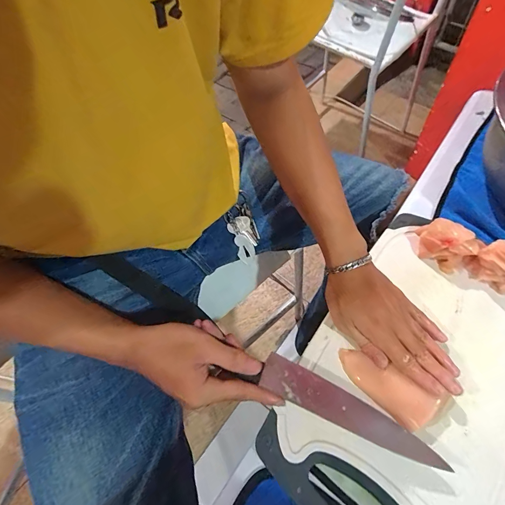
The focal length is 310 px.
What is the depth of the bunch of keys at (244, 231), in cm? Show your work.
Edges: (241, 190), (247, 263)
Actual size ≈ 10.6 cm
Size in pixels = sqrt((247 - 241)^2 + (263 - 190)^2) = 73 px
Depth = focal length * actual size / size in pixels = 310 * 10.6 / 73 = 45.0 cm
